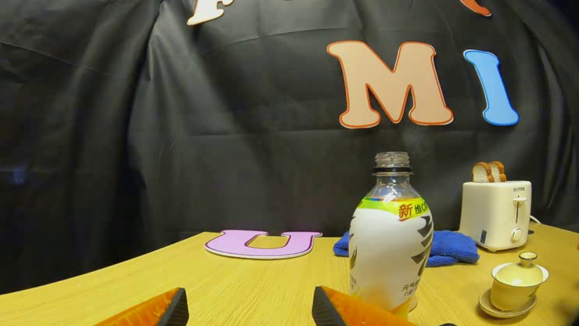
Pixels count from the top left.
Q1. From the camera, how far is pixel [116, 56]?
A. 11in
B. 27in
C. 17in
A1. B.

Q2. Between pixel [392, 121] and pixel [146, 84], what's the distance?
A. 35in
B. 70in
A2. A.

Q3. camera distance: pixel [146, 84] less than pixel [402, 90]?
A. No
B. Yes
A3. A.

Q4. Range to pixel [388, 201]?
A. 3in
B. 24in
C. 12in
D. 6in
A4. D.

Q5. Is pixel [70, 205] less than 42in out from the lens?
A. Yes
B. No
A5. A.

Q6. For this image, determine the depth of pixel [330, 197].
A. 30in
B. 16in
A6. A.

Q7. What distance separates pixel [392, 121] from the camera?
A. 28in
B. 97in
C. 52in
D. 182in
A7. A.

